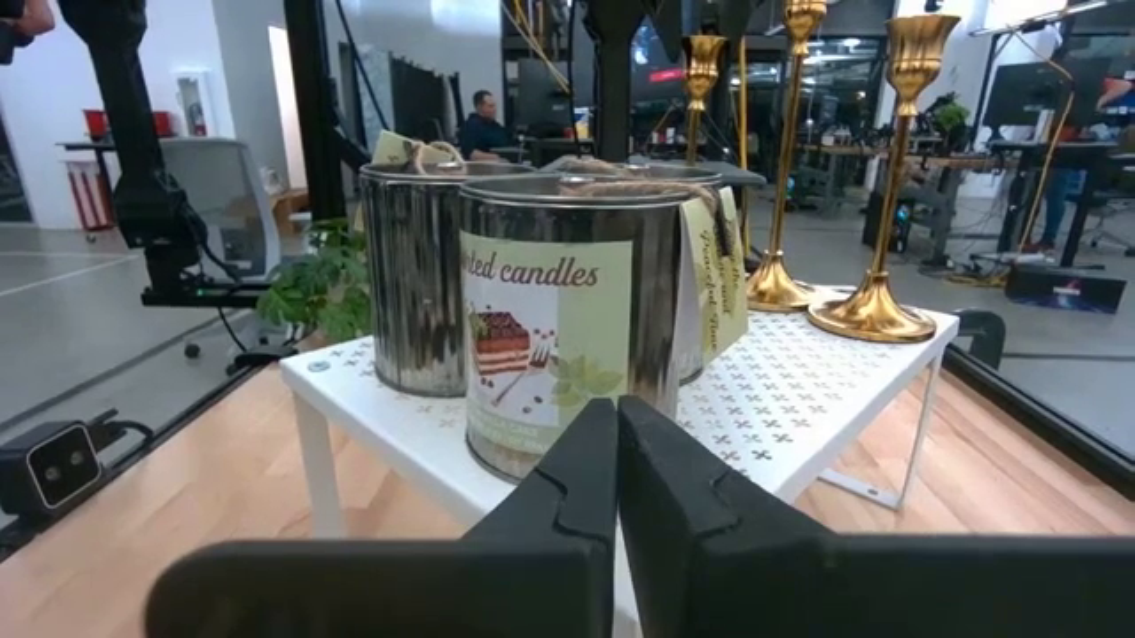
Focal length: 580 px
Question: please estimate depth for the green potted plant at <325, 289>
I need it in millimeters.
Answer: Approx. 613 mm.

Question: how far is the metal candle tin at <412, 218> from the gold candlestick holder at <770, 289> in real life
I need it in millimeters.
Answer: Approx. 241 mm.

